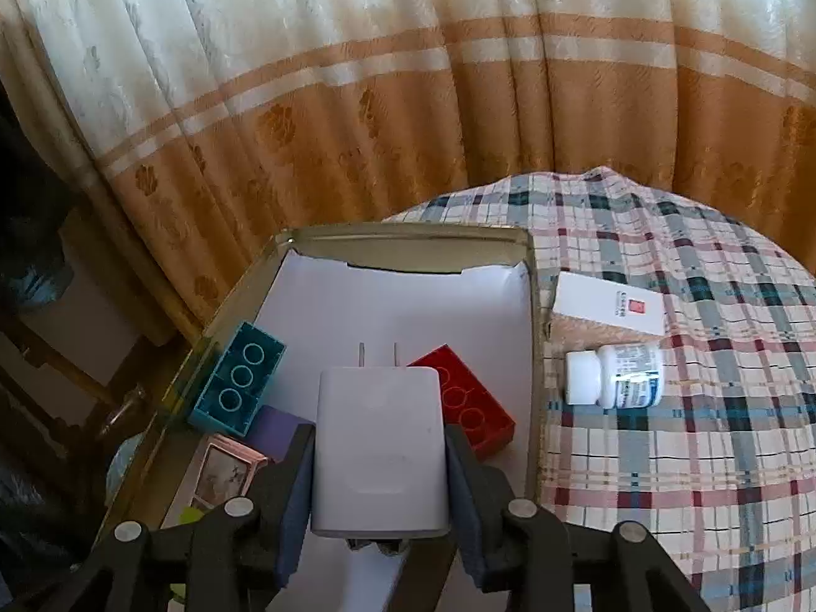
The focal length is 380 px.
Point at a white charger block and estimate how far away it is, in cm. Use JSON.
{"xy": [381, 483], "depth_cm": 10.2}
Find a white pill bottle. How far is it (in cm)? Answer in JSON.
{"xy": [619, 377], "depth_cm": 16.7}
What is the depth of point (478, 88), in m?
0.437
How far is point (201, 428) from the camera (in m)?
0.198
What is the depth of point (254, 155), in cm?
59.7
